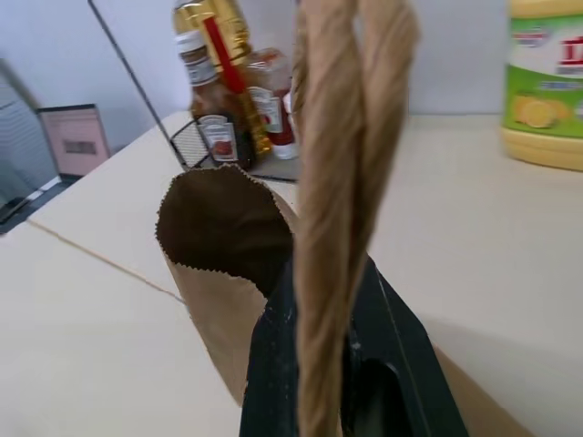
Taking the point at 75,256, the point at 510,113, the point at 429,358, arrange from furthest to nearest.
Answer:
the point at 75,256
the point at 510,113
the point at 429,358

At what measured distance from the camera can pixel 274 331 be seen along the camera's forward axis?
6.8cm

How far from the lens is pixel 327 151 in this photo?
0.073m

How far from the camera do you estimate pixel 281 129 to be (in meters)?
0.500

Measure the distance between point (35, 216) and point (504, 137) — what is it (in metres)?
0.754

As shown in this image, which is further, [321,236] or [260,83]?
[260,83]

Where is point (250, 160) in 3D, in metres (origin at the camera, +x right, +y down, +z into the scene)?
(-0.052, -0.083, 0.531)

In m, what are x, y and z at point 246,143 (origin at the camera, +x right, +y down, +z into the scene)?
(-0.057, -0.105, 0.515)

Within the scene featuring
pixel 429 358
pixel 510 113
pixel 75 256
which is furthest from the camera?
pixel 75 256

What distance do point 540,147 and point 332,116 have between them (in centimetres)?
38.0

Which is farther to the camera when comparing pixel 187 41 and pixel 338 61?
pixel 187 41

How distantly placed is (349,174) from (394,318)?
0.098 ft

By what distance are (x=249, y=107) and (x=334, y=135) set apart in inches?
17.95

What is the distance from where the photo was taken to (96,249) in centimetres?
50.3

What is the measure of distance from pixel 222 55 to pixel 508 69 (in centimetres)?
32.9

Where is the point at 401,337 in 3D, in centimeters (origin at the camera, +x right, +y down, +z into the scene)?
(2.1, 2.2, 6.5)

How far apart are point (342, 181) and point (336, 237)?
1.1 cm

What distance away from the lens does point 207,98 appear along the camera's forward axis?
480 mm

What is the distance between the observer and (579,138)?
32.7 centimetres

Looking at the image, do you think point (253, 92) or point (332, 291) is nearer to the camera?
point (332, 291)

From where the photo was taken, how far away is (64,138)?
40.89 inches

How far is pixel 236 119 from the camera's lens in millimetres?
493

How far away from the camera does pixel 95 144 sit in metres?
0.948
